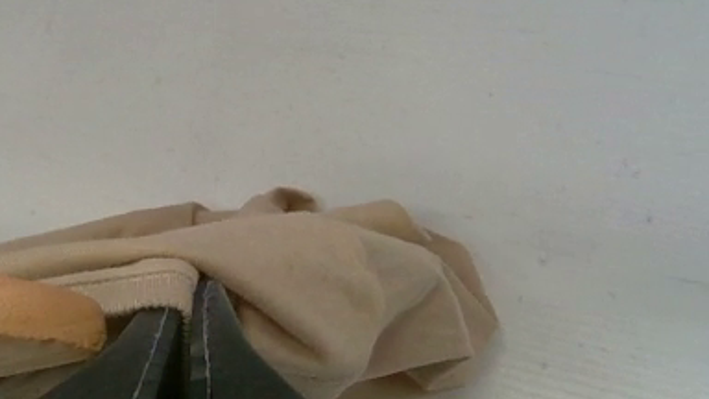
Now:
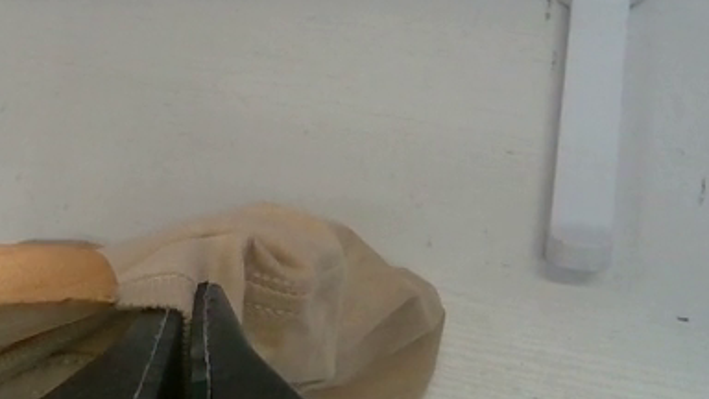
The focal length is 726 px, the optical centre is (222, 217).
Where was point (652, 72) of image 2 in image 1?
out of view
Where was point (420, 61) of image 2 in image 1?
[635, 9]
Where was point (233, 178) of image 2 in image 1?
[404, 145]
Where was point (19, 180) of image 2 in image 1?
[172, 151]
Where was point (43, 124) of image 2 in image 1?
[199, 95]
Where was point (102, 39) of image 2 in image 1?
[264, 6]
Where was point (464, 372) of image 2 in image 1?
[699, 376]
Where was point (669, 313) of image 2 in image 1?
out of view
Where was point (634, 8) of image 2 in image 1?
out of view
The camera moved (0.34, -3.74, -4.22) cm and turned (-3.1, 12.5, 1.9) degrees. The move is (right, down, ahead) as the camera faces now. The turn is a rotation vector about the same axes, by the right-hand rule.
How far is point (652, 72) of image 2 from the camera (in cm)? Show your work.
Match in image 1: out of view, so can't triangulate
Depth by eye ≈ 39.8 cm
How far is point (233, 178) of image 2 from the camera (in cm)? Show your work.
Match in image 1: (404, 145)
Lens distortion: small
With the camera's turn undone = (404, 145) rotated by (3.1, -12.5, -1.9) degrees = (240, 104)
Disparity in y = 104 − 178 = -74 px
Pixels from centre = 104 − 217 = -113 px
Depth = (focal length × move down − pixels from centre × move ahead) ÷ disparity = (726 × (-3.74) − (-113) × (-4.22)) ÷ (-74) = (-2715.24 − 476.86) ÷ (-74) = -3192.1 ÷ (-74) = 43.1 cm
